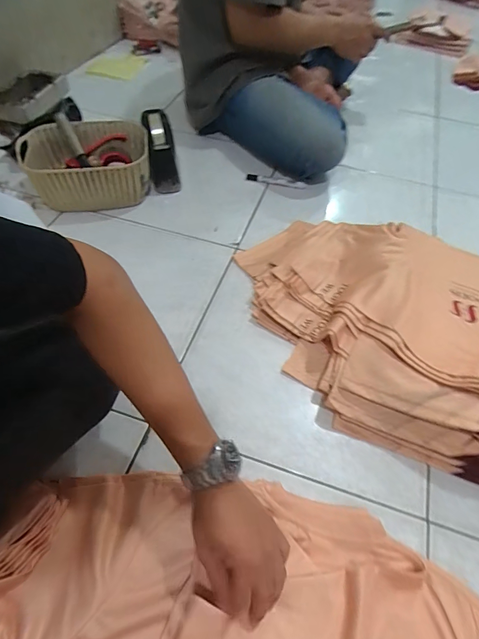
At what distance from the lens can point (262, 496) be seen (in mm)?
468

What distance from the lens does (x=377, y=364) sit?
0.537 meters

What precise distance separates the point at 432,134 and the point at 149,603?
124.6 cm

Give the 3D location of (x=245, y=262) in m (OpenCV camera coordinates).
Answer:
(0.013, -0.115, 0.740)

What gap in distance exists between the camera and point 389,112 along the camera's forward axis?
3.626 ft

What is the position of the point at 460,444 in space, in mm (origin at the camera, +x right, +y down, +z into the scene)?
(296, 167, 497)

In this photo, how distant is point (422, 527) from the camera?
1.580 feet

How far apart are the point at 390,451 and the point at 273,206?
0.567 m

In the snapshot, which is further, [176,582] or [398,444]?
[398,444]

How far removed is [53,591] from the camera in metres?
0.413

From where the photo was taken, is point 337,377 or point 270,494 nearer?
point 270,494

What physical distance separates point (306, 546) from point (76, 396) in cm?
32.9

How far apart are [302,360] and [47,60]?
1071mm

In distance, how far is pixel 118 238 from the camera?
77.5 cm

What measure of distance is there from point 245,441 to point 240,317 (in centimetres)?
22.3

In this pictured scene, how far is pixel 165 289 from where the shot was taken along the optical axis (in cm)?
69.4

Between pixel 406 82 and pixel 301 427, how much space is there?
47.00 inches

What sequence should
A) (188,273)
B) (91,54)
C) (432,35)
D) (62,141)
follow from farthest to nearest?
(432,35)
(91,54)
(62,141)
(188,273)

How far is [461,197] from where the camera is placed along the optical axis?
0.939 metres

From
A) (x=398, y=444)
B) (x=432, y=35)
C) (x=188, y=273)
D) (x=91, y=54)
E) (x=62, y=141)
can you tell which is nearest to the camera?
(x=398, y=444)

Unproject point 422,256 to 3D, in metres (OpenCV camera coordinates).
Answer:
(0.322, -0.111, 0.652)

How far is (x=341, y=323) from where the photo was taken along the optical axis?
586mm

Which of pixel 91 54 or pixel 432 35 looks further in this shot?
pixel 432 35
